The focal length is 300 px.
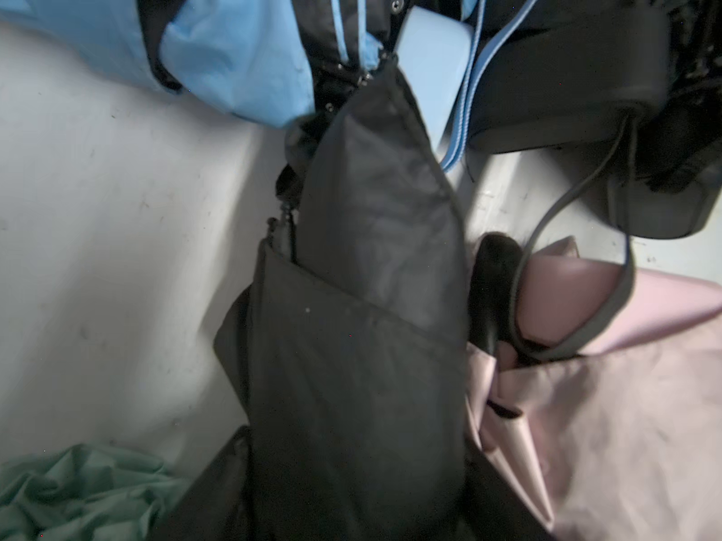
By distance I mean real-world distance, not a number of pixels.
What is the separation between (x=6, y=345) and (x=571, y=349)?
0.19 m

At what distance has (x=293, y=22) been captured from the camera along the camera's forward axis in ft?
0.24

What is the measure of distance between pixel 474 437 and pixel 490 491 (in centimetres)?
2.0

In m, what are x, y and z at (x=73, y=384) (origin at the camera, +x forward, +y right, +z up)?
(0.114, -0.111, -0.041)

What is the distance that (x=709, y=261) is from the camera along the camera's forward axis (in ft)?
0.46

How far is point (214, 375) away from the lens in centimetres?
11.8

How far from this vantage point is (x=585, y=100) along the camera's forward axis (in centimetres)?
8.7

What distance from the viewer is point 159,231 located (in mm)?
117

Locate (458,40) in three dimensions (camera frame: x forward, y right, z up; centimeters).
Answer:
(9.1, 2.9, 6.5)

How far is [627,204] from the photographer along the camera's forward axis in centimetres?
11.3

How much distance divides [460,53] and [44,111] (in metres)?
0.16

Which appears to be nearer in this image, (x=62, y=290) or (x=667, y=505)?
(x=667, y=505)

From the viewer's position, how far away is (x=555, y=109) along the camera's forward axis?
91 mm

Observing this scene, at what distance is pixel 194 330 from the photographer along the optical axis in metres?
0.12

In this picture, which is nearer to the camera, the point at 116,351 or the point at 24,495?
the point at 24,495

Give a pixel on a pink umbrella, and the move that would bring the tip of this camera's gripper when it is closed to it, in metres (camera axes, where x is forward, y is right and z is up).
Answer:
(625, 422), offset (-0.018, 0.069, 0.013)

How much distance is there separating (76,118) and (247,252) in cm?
8.3

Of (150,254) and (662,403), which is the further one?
(150,254)
